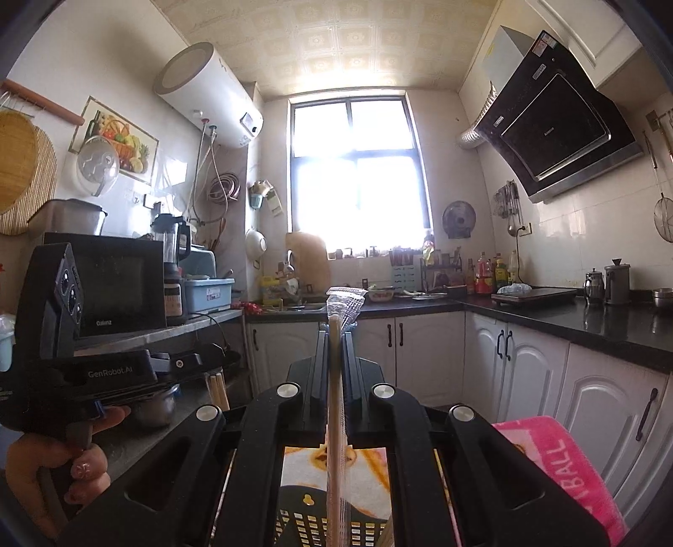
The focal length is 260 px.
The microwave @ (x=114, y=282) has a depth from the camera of 0.49 meters.
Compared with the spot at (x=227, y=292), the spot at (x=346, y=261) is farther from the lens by 0.62 meters.
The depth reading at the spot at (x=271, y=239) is 1.96 meters.
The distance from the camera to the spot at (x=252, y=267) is 1.79 meters.
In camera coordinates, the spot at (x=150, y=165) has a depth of 1.05 meters.
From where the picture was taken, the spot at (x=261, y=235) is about 1.80 meters away.
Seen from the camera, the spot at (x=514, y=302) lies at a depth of 0.89 meters.
